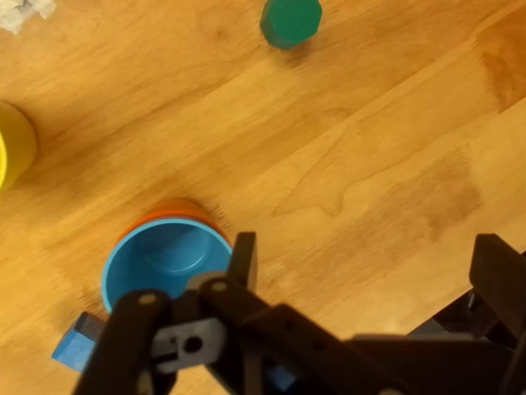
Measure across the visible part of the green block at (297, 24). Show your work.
Actual span ~ 4.4 cm
Opposite edges: (260, 24), (319, 24)
Span in pixels = 319 - 260 = 59 px
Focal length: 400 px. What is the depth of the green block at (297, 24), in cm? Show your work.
Distance = focal length * actual span / span in pixels = 400 * 4.4 / 59 = 29.8 cm
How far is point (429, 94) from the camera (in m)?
0.357
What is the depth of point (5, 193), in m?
0.298
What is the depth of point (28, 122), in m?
0.285
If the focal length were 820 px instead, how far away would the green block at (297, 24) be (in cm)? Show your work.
Distance = focal length * actual span / span in pixels = 820 * 4.4 / 59 = 61.2 cm
